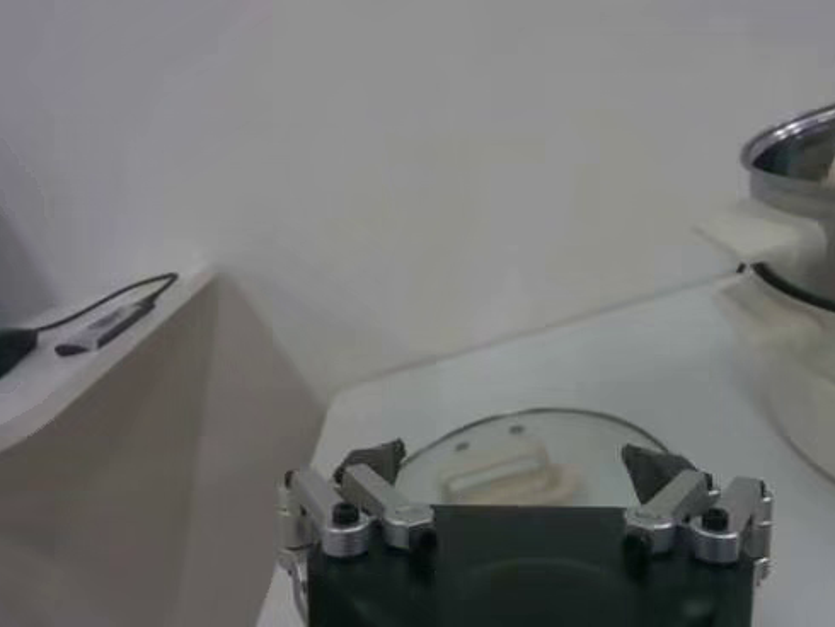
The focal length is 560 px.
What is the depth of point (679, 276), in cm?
70.9
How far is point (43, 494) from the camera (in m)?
0.78
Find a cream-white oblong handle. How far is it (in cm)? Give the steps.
Position in the image: (754, 232)
Endpoints: (711, 218), (820, 255)
Apparent size = sqrt((820 - 711)^2 + (255 - 218)^2) = 115 px
True size: about 7.3 cm
Distance = focal length * true size / apparent size = 560 * 7.3 / 115 = 35.5 cm
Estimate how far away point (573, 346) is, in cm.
66.1
